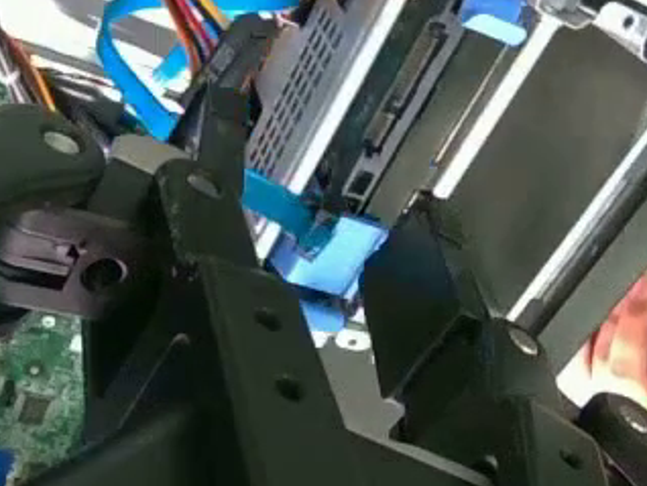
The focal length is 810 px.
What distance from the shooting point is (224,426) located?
0.074 meters

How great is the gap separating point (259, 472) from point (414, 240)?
0.279 feet

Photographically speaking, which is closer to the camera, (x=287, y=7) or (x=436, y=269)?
(x=436, y=269)

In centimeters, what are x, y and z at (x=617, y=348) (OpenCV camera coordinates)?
(17.0, 6.1, 48.1)

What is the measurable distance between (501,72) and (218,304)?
157 millimetres

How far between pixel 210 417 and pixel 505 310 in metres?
0.196

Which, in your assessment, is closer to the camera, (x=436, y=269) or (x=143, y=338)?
(x=143, y=338)

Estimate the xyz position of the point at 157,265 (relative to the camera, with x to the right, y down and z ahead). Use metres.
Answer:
(-0.022, 0.003, 0.106)

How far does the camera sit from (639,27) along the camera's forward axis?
216 millimetres

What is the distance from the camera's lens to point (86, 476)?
0.221 feet

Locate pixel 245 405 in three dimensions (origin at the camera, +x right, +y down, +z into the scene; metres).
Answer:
(-0.007, 0.015, 0.074)

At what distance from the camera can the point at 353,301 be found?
252 mm

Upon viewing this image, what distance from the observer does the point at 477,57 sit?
0.216 metres

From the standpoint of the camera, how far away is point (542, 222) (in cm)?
27.4

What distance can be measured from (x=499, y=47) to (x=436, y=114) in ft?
0.079

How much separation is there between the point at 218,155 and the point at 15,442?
379 mm

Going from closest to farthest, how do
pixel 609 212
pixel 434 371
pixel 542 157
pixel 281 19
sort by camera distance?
pixel 434 371, pixel 609 212, pixel 281 19, pixel 542 157

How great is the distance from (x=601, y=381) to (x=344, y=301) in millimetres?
308

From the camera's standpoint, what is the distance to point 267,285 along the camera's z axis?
0.093 metres

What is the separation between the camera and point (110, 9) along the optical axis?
8.04 inches

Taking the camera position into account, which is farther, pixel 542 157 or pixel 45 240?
pixel 542 157

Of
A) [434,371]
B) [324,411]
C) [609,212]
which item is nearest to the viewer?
[324,411]

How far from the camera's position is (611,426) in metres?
0.117
